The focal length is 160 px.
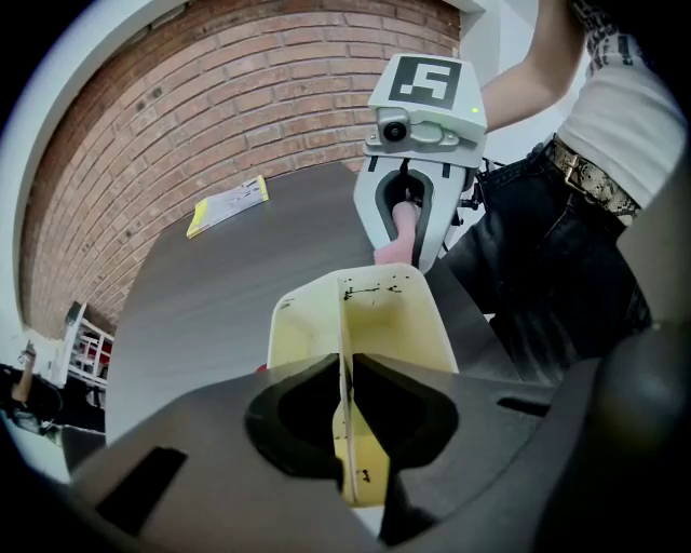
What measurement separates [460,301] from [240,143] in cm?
71.4

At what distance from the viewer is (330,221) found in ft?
1.037

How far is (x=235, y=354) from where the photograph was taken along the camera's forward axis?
182mm

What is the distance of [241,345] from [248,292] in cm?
8.4

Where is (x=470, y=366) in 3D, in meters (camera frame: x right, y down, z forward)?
(0.145, 0.109, 0.149)

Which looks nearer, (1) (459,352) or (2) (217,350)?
(1) (459,352)

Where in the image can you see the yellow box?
(378, 314)

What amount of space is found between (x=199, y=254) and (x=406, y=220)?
0.446 metres

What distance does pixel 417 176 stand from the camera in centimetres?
12.1

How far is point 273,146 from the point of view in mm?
437

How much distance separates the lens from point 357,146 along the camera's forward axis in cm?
51.4

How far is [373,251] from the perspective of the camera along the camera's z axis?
262 mm

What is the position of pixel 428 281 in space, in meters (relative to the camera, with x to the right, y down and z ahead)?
(0.116, 0.011, 0.219)

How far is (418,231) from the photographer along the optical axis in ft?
0.409

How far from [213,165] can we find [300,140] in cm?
31.6

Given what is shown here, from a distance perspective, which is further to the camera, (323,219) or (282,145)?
(282,145)

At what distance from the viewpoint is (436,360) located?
9.7 centimetres

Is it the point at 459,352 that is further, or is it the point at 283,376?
the point at 459,352
